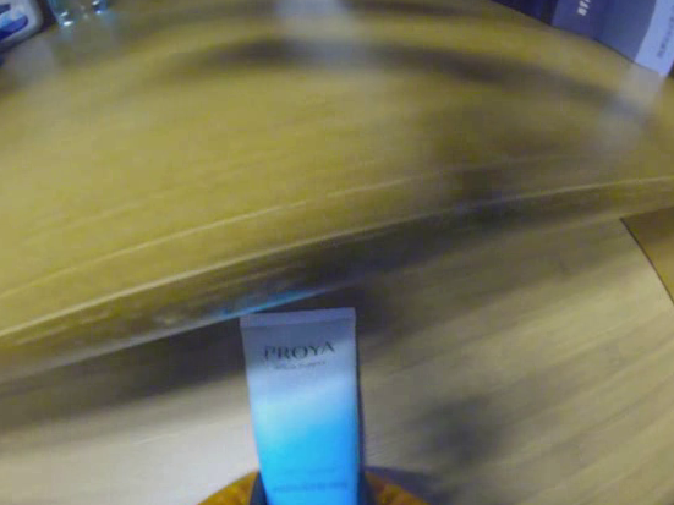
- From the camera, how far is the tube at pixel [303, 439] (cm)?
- Roughly 11.8cm
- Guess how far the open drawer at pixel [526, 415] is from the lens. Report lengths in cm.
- Roughly 14.1cm
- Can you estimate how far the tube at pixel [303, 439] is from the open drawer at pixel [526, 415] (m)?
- Roughly 0.095m
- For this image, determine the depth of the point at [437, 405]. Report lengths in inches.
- Roughly 5.6in
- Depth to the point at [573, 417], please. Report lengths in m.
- Roughly 0.140m
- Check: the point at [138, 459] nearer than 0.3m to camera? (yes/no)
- Yes
